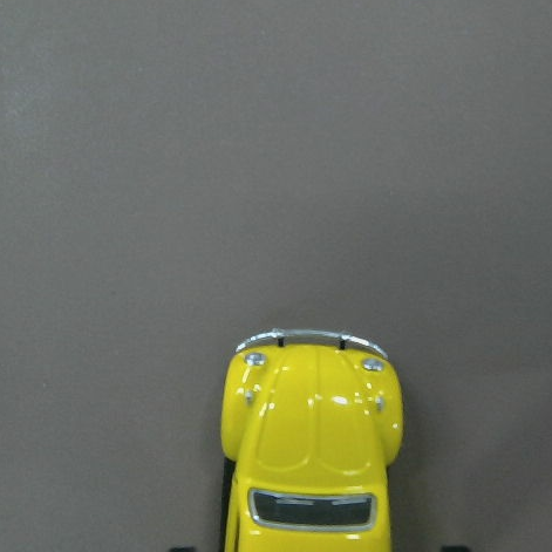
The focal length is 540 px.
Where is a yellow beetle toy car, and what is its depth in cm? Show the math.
Pixel: (312, 423)
Endpoints: (222, 440), (402, 440)
Span in pixels = 402 − 222 = 180 px
Physical span ≈ 4.8 cm
Depth = focal length × physical span ÷ span in pixels = 540 × 4.8 ÷ 180 = 14.4 cm
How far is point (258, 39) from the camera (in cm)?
18.0
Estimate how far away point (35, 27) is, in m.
0.179
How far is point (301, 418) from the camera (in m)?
0.134
